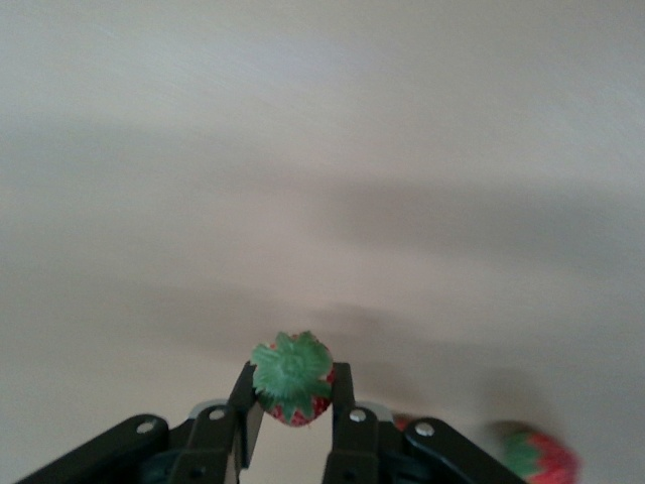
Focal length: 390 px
Can you tell me whether the strawberry located at (291,377) or the point at (53,391) is closer to the camera? Answer in JSON.
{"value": "strawberry located at (291,377)"}
what depth is the point at (226,413) at
(Unit: metres) Answer in JSON.
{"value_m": 0.116}
How far away from the viewer does the point at (330,153) sit in metres? Answer in JSON.
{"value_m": 0.183}
Camera-to-point at (340,287) range in metres? Answer in JSON.
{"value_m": 0.199}
